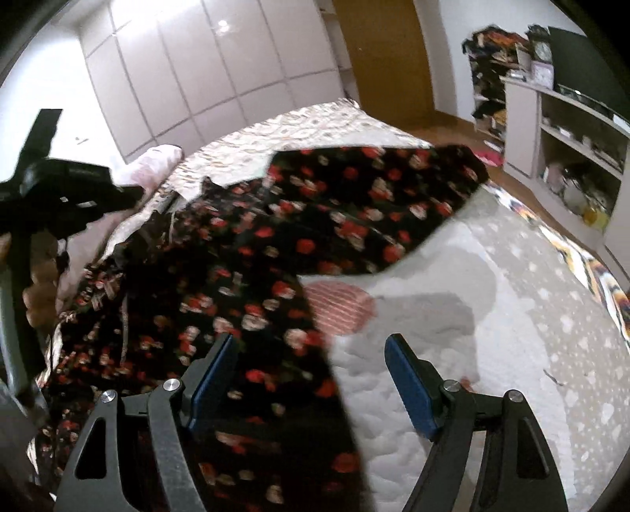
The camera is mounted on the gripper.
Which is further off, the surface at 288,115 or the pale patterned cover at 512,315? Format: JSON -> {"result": "surface at 288,115"}
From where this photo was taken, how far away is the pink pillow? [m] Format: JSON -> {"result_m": 0.884}
